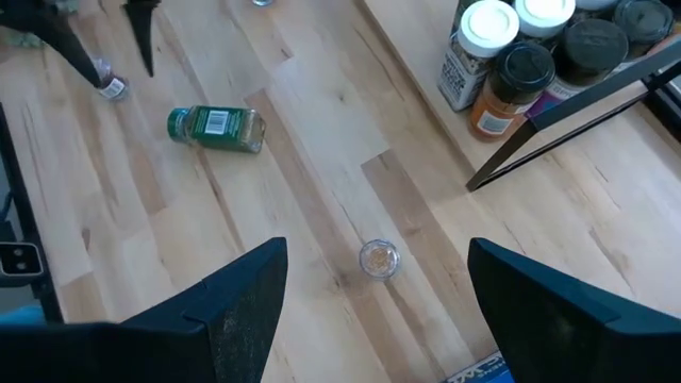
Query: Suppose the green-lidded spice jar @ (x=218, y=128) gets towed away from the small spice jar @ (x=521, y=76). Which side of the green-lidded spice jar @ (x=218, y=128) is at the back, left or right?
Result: Right
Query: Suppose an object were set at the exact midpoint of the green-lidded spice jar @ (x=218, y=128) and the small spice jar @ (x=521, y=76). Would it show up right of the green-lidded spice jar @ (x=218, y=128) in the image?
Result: Yes
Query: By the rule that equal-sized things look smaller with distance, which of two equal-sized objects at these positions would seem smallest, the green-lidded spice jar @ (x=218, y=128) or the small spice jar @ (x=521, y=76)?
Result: The green-lidded spice jar
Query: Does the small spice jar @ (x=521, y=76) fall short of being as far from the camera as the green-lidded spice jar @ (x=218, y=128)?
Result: Yes
